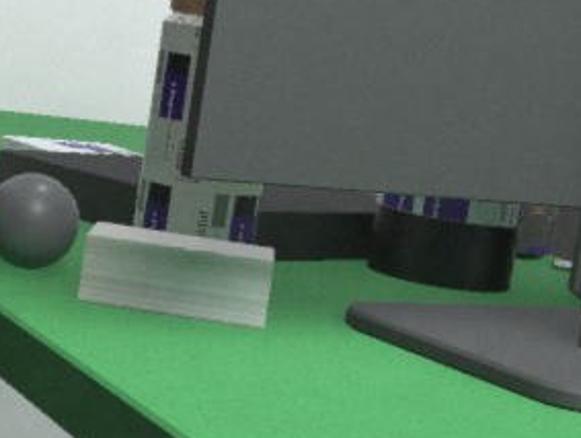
1. Find the depth of the block @ (177, 274). I need it in cm.
About 76.5 cm.
2. Is it the case that the spot at (148, 17) is closer to the camera than the ball @ (31, 221)?
No.
3. checking depth order, the monitor @ (555, 17) or the spot at (302, 235) nearer the camera?
The monitor @ (555, 17).
4. For my depth test, please say which of the spot at (538, 274) and the spot at (159, 395) is the farther object.
The spot at (538, 274).
